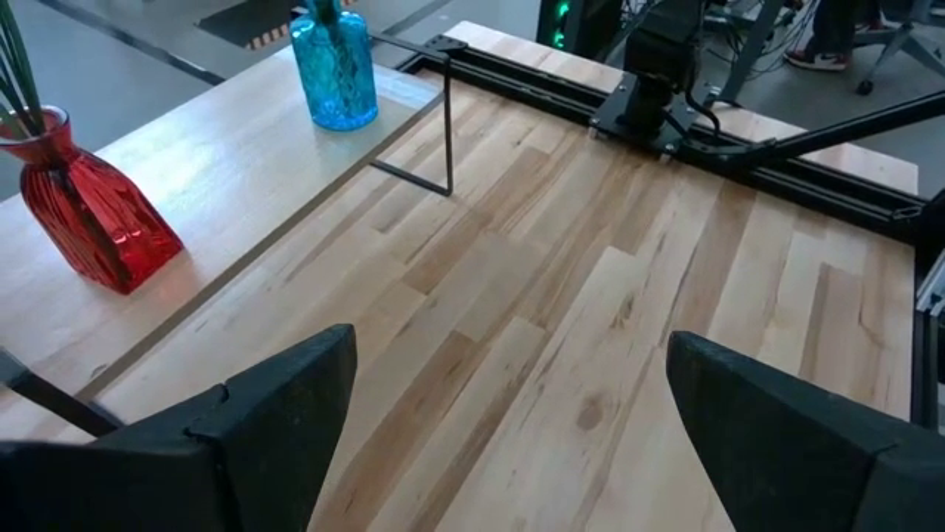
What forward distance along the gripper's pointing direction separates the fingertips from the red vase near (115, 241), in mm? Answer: Approx. 191 mm.
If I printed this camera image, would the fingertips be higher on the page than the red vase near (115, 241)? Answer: No.
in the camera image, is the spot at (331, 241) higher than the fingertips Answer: Yes.
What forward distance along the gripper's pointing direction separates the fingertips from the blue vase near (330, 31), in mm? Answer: Approx. 330 mm.
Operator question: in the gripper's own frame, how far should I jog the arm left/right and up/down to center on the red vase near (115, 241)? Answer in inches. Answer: The gripper should go 9.4 in to the left and 1.2 in down.
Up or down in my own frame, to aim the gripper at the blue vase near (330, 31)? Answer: It's up in the gripper's frame.
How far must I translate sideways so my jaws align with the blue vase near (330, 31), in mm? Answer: It's 129 mm to the left.
